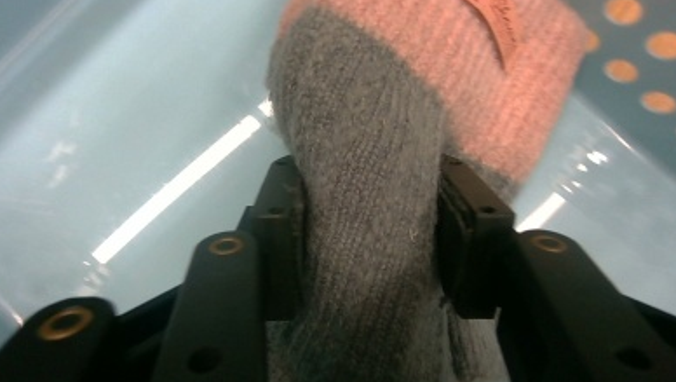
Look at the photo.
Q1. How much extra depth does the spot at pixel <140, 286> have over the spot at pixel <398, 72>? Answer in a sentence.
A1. I'd say 0.040 m.

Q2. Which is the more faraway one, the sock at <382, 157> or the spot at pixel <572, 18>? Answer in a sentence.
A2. I think the spot at pixel <572, 18>.

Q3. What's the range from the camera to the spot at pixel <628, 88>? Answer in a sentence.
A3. The camera is 0.118 m from the spot at pixel <628, 88>.

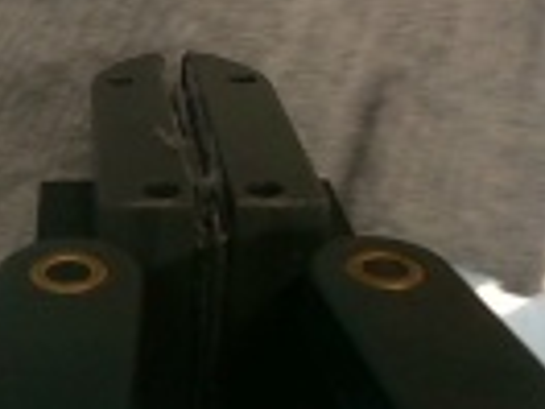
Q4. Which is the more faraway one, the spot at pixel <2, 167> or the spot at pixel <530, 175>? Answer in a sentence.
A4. I think the spot at pixel <530, 175>.

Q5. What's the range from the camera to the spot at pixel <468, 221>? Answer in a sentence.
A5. The camera is 0.134 m from the spot at pixel <468, 221>.

